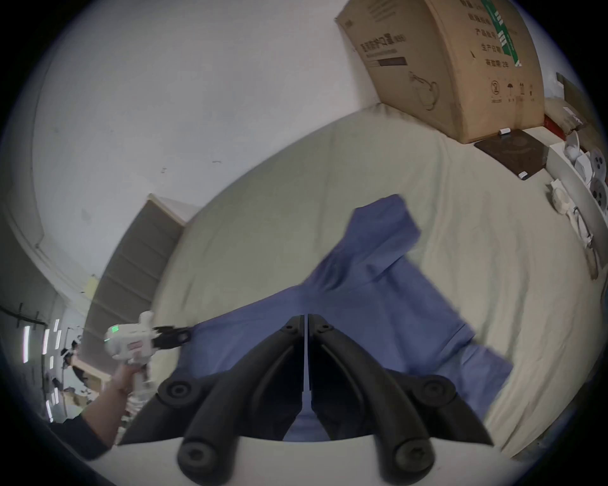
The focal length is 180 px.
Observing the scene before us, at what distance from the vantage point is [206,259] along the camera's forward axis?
58.5 cm

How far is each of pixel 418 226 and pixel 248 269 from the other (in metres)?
0.370

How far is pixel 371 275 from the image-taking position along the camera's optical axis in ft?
0.811

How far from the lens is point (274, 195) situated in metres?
0.573

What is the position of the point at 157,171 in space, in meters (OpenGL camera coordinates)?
(-0.968, 0.473, -0.863)

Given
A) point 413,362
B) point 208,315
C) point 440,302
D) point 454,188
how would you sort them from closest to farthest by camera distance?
point 413,362
point 440,302
point 454,188
point 208,315

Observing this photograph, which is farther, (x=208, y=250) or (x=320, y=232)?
(x=208, y=250)

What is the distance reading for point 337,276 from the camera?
27.9 cm

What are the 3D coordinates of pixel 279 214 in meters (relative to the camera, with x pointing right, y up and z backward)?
(-0.068, 0.078, -0.482)

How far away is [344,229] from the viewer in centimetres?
33.1

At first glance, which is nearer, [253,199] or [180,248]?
[253,199]

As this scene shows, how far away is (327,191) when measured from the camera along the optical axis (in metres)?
0.426

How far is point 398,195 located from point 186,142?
107.5 centimetres

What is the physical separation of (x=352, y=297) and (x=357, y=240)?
0.317 ft

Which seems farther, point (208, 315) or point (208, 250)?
point (208, 250)

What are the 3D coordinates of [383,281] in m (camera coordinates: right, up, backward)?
(0.112, -0.054, -0.235)

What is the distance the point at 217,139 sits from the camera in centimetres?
79.7

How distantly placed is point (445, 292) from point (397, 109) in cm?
71.9

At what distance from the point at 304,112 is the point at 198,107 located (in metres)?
0.555

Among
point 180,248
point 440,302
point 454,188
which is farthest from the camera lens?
point 180,248

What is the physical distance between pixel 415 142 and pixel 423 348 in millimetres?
466

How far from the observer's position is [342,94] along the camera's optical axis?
2.166ft

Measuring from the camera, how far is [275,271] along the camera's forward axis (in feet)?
1.194
